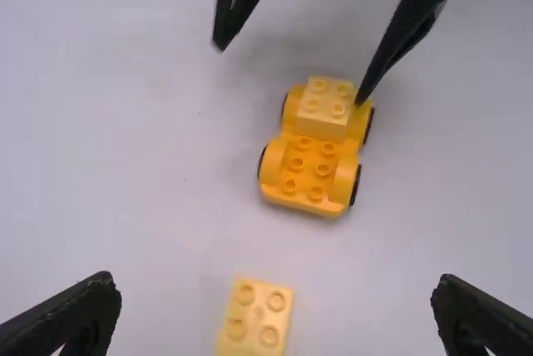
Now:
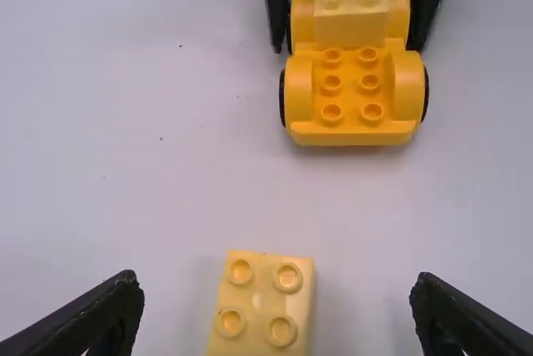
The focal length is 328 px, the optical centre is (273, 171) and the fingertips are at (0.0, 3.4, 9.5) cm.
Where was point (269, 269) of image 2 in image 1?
[265, 294]
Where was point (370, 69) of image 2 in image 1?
[327, 159]
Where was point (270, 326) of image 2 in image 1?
[262, 332]
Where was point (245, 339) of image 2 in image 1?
[245, 340]
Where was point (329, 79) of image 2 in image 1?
[295, 160]
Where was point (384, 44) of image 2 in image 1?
[344, 142]
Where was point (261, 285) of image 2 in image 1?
[258, 304]
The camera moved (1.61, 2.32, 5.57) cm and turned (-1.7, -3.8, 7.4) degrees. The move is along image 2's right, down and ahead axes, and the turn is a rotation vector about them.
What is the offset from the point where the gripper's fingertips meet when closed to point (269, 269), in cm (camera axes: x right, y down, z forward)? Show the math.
In image 1: (265, 294)
Lens distortion: small
With the camera's turn undone = (265, 294) rotated by (1.7, 3.8, -7.4) degrees = (302, 282)
Disparity in x = 302 - 269 = 33 px
Pixels from centre = 302 - 273 = 29 px
Depth = (focal length * move right - pixels from centre * move ahead) / disparity = (328 * 1.61 - 29 * 5.57) / 33 = (528.08 - 161.53) / 33 = 366.55 / 33 = 11.1 cm
Right of the camera = (x - centre x) * depth / focal length = (269 - 273) * 11.1 / 328 = -0.1 cm
Down from the camera = (y - centre y) * depth / focal length = (269 - 171) * 11.1 / 328 = 3.3 cm
Offset = (right, down, depth) - fingertips = (-0.1, 3.3, 11.1) - (0.0, 3.4, 9.5) = (-0.1, -0.1, 1.6) cm
Between the fingers? no
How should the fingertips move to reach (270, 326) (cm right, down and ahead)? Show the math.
In image 1: (262, 332)
Lens distortion: small
With the camera's turn undone = (262, 332) rotated by (1.7, 3.8, -7.4) degrees = (304, 319)
Disparity in x = 304 - 270 = 34 px
Pixels from centre = 304 - 273 = 31 px
Depth = (focal length * move right - pixels from centre * move ahead) / disparity = (328 * 1.61 - 31 * 5.57) / 34 = (528.08 - 172.67) / 34 = 355.41 / 34 = 10.5 cm
Right of the camera = (x - centre x) * depth / focal length = (270 - 273) * 10.5 / 328 = -0.1 cm
Down from the camera = (y - centre y) * depth / focal length = (326 - 171) * 10.5 / 328 = 5.0 cm
Offset = (right, down, depth) - fingertips = (-0.1, 5.0, 10.5) - (0.0, 3.4, 9.5) = (-0.1, 1.6, 1.0) cm
Between the fingers? maybe
